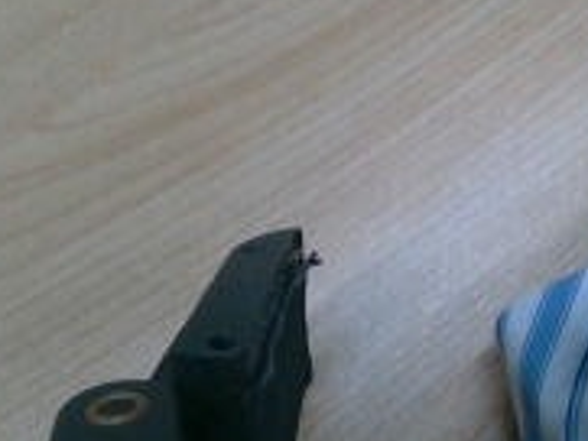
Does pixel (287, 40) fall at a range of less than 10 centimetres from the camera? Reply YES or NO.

NO

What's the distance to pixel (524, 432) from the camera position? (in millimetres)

93 millimetres

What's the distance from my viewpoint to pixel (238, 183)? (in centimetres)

14.2 centimetres

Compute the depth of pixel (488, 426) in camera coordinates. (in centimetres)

12.1 centimetres

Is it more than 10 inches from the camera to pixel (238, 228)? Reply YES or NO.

NO

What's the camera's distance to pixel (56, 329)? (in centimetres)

13.3 centimetres

